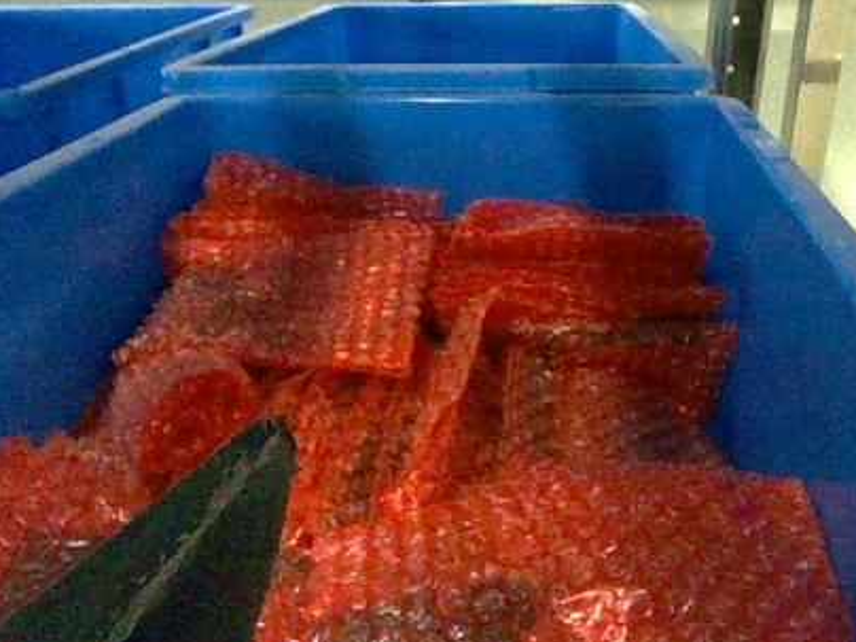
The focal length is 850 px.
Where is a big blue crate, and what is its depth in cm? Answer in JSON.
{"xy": [359, 47], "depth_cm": 95.7}
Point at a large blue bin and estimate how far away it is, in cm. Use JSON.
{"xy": [34, 274], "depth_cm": 36.1}
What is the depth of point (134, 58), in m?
0.685
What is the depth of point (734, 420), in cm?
40.7
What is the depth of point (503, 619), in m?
0.228
